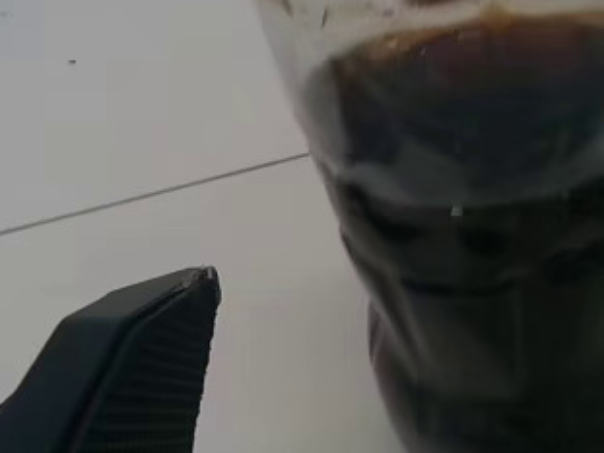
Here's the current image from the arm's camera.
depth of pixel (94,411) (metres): 0.07
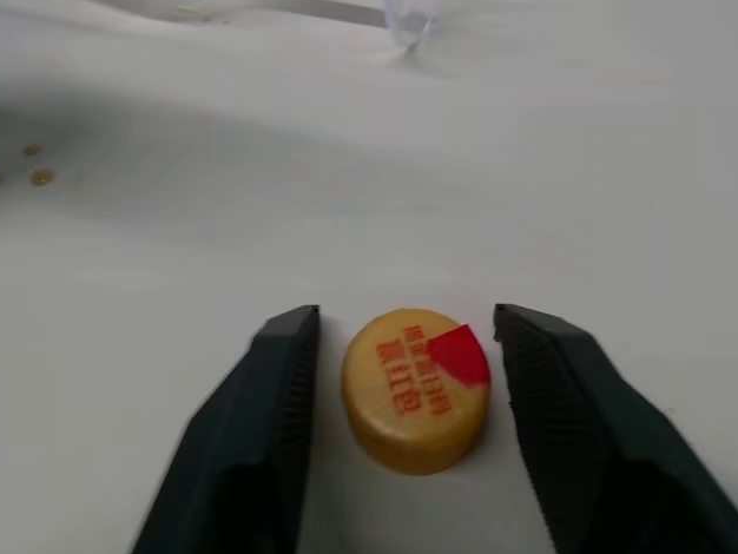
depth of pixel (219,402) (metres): 0.07
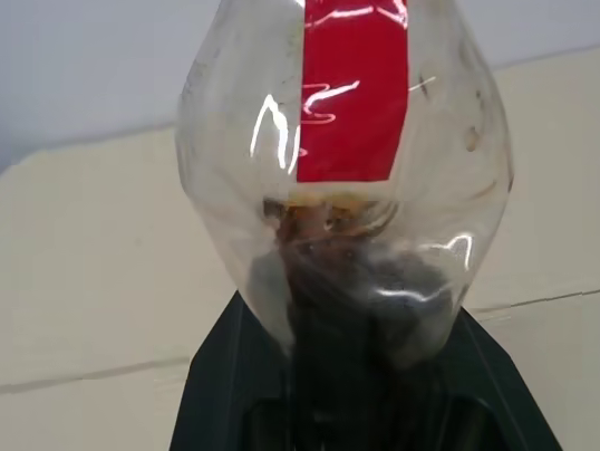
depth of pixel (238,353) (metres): 0.07
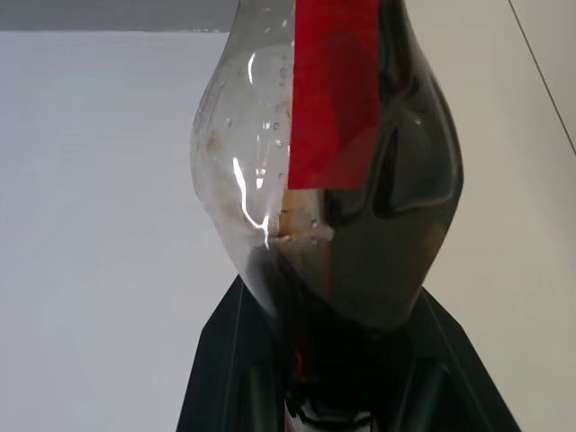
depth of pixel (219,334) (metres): 0.06
